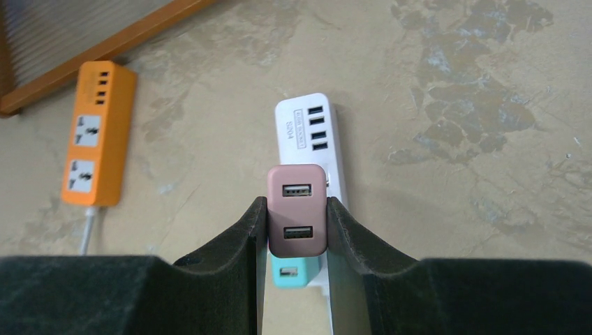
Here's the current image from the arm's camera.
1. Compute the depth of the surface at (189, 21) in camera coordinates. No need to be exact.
Around 34 centimeters
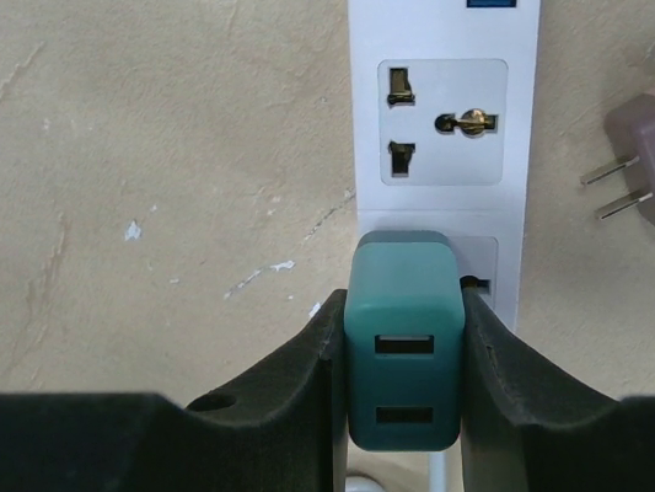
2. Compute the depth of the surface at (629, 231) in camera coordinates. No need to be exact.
Around 16 centimeters
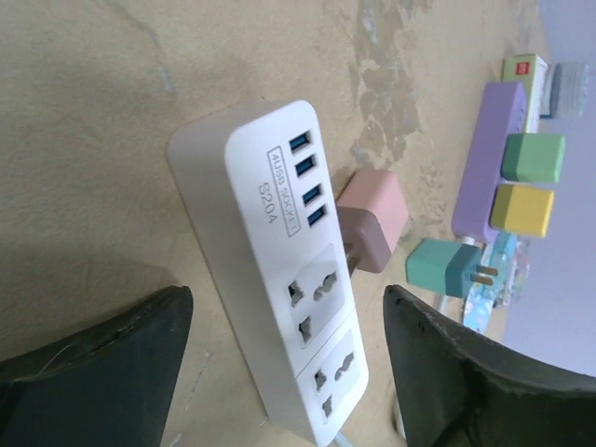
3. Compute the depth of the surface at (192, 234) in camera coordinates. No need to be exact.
Around 15 centimeters
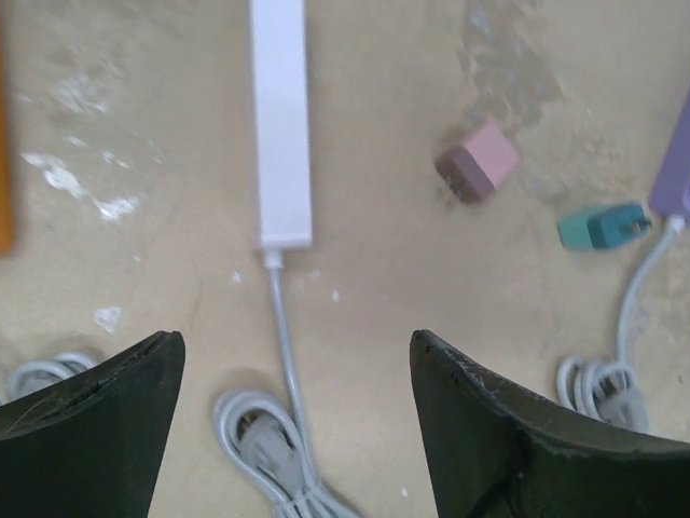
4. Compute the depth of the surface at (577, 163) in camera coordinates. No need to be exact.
Around 39 centimeters
